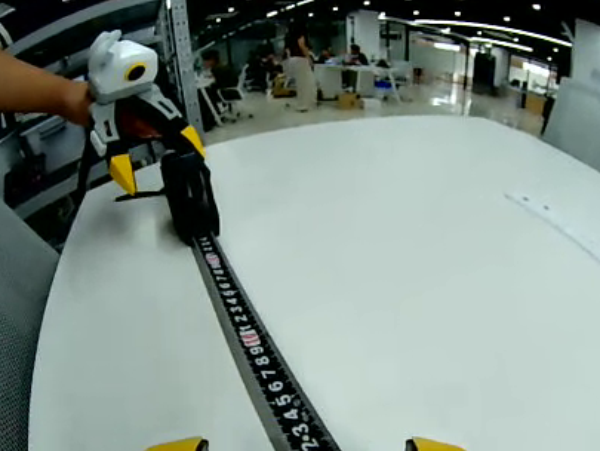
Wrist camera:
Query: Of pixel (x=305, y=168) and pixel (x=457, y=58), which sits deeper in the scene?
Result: pixel (x=457, y=58)
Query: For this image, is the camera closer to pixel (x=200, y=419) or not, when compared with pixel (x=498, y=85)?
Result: Yes
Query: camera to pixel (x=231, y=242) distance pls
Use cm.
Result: 29.8
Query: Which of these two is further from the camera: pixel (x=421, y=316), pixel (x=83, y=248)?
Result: pixel (x=83, y=248)
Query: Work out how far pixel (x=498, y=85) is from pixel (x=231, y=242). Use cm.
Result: 656.3
